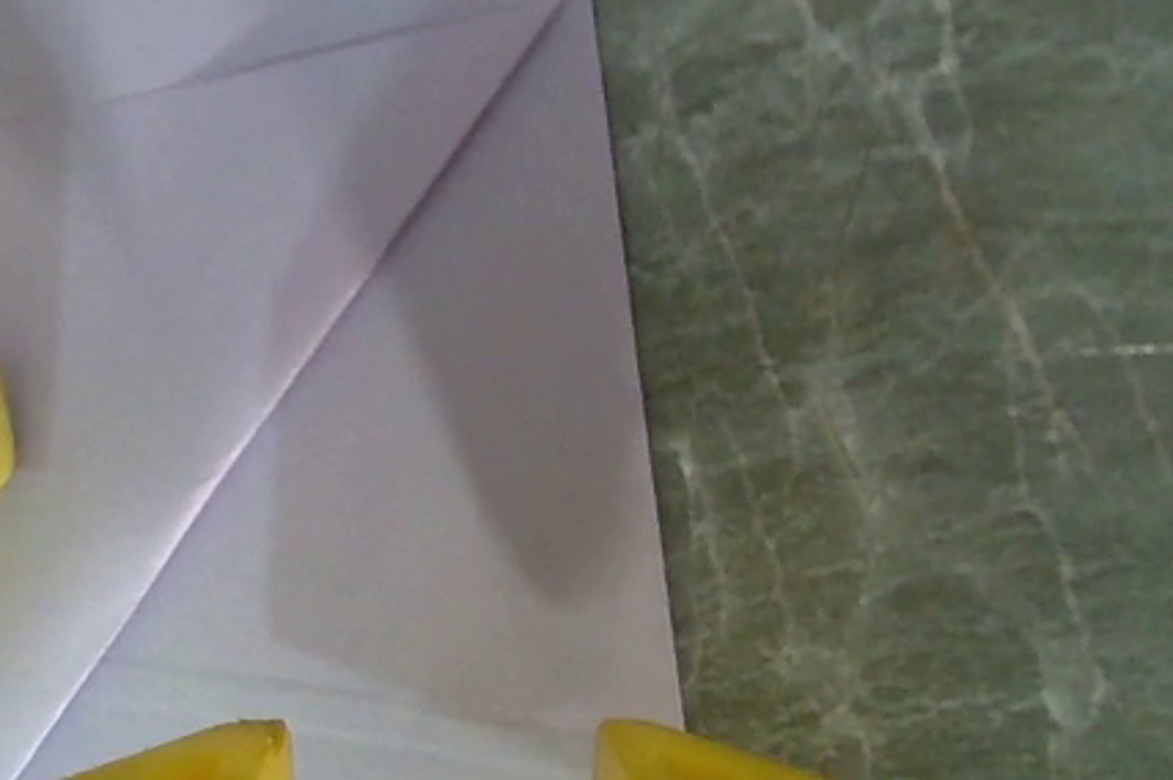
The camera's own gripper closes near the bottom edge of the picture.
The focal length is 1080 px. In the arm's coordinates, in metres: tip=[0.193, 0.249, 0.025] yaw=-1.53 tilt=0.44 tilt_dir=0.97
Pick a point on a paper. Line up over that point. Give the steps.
Paper: at (281, 262)
Going straight down, the gripper lands at: (489, 709)
Error right in the picture ≈ -0.020 m
Error up in the picture ≈ 0.043 m
Picture right, in the arm's axes = (cos(yaw), sin(yaw)) = (cos(-1.53), sin(-1.53)) = (0.041, -0.999)
Picture up, in the arm's axes = (-sin(yaw), cos(yaw)) = (0.999, 0.041)
Move = error right * picture right + error up * picture up = -0.020 * (0.041, -0.999) + 0.043 * (0.999, 0.041) = (0.042, 0.022) m
Goal = tip + move = (0.193, 0.249) + (0.042, 0.022) = (0.235, 0.271) m
Distance to move = sqrt(0.042^2 + 0.022^2) = 0.047 m
Lined up already (within 0.02 m)? 0.047 >= 0.02, so no
